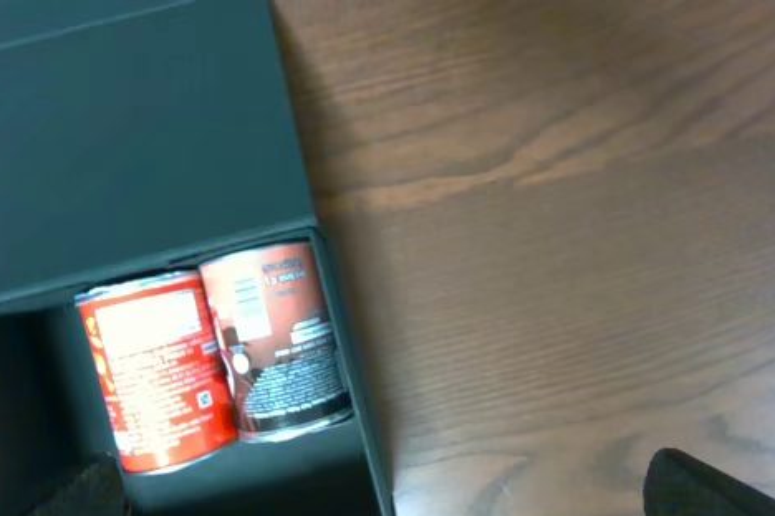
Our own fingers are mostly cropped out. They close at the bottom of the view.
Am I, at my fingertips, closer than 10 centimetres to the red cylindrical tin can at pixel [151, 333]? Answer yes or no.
No
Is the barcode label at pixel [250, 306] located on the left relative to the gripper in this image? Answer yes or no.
Yes
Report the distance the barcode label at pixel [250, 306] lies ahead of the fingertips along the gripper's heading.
0.180 metres
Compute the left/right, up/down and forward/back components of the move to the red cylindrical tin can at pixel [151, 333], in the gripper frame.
0.119 metres left, 0.063 metres down, 0.174 metres forward
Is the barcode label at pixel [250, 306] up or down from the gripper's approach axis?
Down
